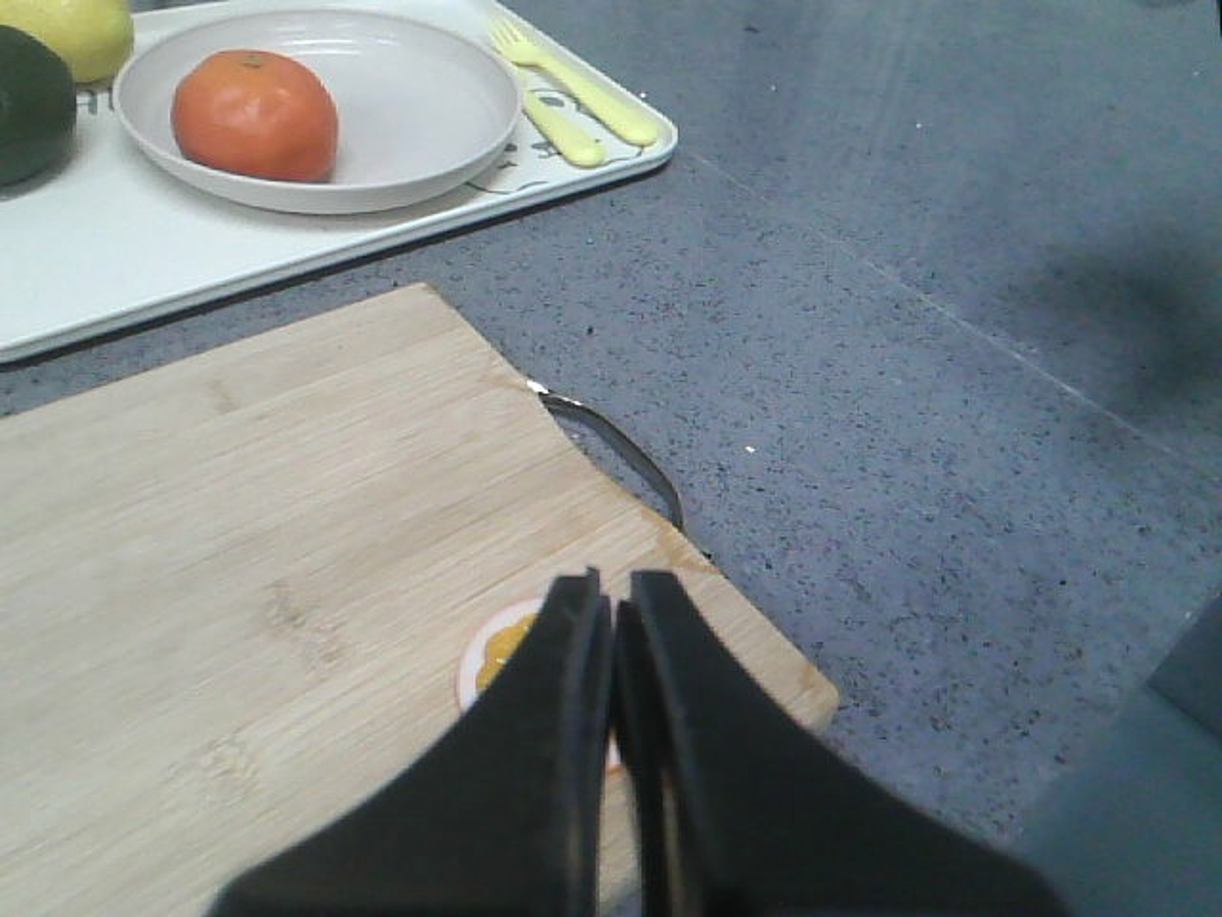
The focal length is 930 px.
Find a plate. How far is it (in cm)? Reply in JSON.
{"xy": [426, 100], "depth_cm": 54.6}
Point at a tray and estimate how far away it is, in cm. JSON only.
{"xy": [111, 247], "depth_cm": 41.0}
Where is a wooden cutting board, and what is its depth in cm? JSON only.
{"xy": [264, 533], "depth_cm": 29.5}
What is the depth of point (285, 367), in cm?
35.1
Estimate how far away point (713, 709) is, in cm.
8.5
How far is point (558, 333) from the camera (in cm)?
41.0
